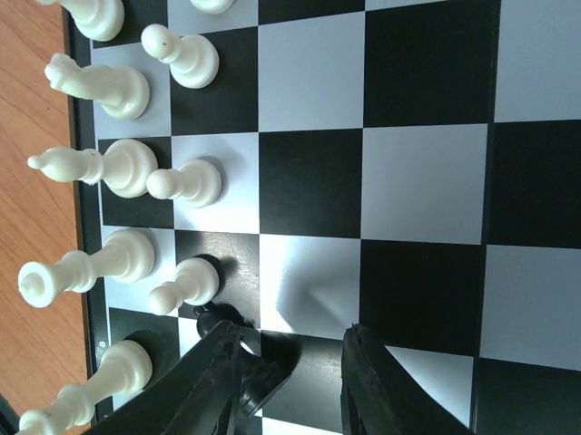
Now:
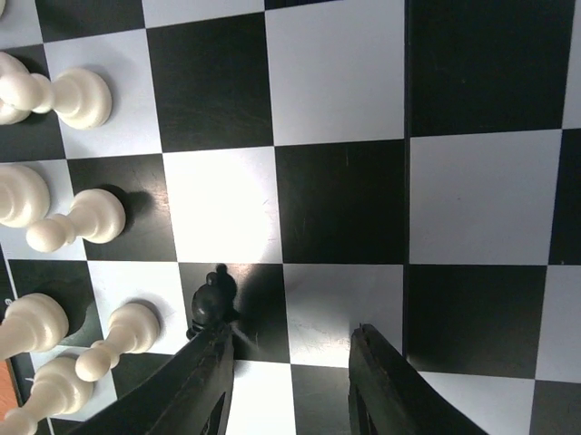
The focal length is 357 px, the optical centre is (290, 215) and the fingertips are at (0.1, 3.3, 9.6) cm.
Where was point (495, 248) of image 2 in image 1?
[568, 354]
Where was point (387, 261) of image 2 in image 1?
[457, 352]
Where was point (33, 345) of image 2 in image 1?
[123, 388]
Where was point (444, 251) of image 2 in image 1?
[515, 350]
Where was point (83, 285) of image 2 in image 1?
[171, 339]
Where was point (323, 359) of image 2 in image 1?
out of view
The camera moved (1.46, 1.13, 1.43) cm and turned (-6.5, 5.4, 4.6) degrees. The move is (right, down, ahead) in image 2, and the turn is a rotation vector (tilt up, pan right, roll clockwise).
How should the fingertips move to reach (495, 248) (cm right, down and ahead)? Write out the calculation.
Match in image 1: (568, 354)
Lens distortion: small
With the camera's turn undone = (568, 354) rotated by (6.5, -5.4, -4.6) degrees = (517, 283)
Shift in y = 283 − 248 = 35 px
Pixels from centre = 283 − 215 = 68 px
Depth = (focal length × move down − pixels from centre × move ahead) / shift = (357 × 1.13 − 68 × 1.43) / 35 = (403.41 − 97.24) / 35 = 306.17 / 35 = 8.7 cm
Right of the camera = (x − centre x) × depth / focal length = (495 − 290) × 8.7 / 357 = 5.0 cm
Down from the camera = (y − centre y) × depth / focal length = (248 − 215) × 8.7 / 357 = 0.8 cm
From the fingertips = (right, down, depth) − fingertips = (5.0, 0.8, 8.7) − (0.1, 3.3, 9.6) = (4.9, -2.5, -0.9) cm
Would closing now pinch that exact spot? no
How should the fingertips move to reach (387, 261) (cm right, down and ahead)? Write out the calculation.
Match in image 1: (457, 352)
Lens distortion: small
With the camera's turn undone = (457, 352) rotated by (6.5, -5.4, -4.6) degrees = (421, 292)
Shift in x = 421 − 387 = 34 px
Pixels from centre = 421 − 290 = 131 px
Depth = (focal length × move right − pixels from centre × move ahead) / shift = (357 × 1.46 − 131 × 1.43) / 34 = (521.22 − 187.33) / 34 = 333.89 / 34 = 9.8 cm
Right of the camera = (x − centre x) × depth / focal length = (387 − 290) × 9.8 / 357 = 2.7 cm
Down from the camera = (y − centre y) × depth / focal length = (261 − 215) × 9.8 / 357 = 1.3 cm
From the fingertips = (right, down, depth) − fingertips = (2.7, 1.3, 9.8) − (0.1, 3.3, 9.6) = (2.6, -2.0, 0.2) cm
Would closing now pinch that exact spot? maybe
